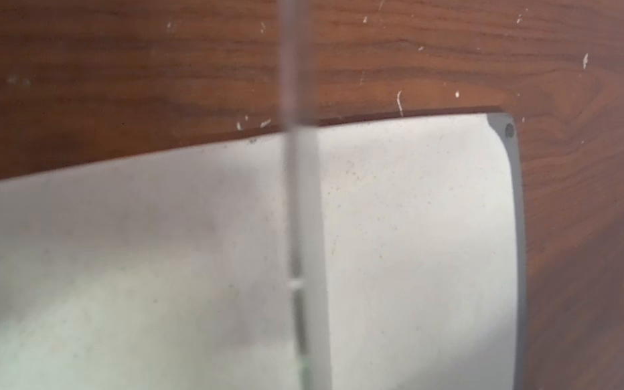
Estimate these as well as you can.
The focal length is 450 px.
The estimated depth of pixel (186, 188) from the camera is 14.4 cm.
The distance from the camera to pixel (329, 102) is 17.7 cm.
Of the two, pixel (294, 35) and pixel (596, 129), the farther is pixel (596, 129).
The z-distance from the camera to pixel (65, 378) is 13.0 cm.
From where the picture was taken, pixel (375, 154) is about 19.5 cm away.
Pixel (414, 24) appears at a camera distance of 20.2 cm.
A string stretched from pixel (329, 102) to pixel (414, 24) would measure 6.1 cm.
